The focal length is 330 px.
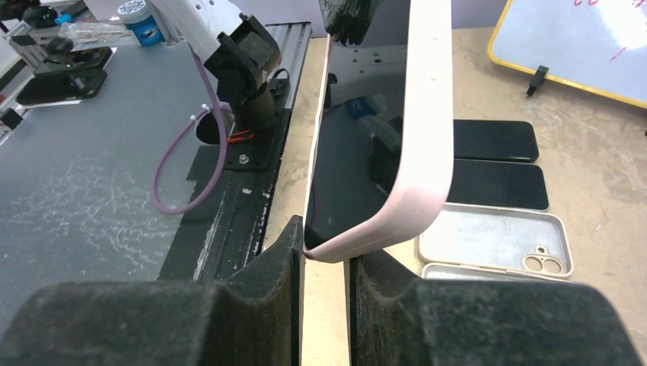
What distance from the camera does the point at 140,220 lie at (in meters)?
0.43

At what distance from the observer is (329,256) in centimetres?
10.4

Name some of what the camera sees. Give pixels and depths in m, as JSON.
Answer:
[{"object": "dark phone screen", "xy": [352, 168], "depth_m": 0.096}, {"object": "pink case", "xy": [429, 114], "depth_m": 0.067}]

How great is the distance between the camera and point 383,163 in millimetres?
79

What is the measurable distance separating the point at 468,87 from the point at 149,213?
501 millimetres

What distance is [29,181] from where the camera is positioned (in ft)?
1.65

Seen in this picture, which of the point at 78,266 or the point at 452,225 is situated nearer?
the point at 452,225

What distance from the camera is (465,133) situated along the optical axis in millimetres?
450

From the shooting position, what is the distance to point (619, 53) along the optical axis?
42.1 cm

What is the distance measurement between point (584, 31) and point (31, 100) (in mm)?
927

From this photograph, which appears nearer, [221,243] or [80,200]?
[221,243]

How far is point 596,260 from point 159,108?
650 mm

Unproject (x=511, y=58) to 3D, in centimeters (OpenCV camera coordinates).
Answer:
(27.2, -19.5, 49.1)

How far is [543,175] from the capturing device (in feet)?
1.32

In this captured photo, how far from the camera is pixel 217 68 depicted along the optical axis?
0.40m

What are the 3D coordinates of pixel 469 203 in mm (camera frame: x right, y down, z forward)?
(163, 18, 386)

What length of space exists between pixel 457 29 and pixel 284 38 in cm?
33.1

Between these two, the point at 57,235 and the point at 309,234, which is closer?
the point at 309,234
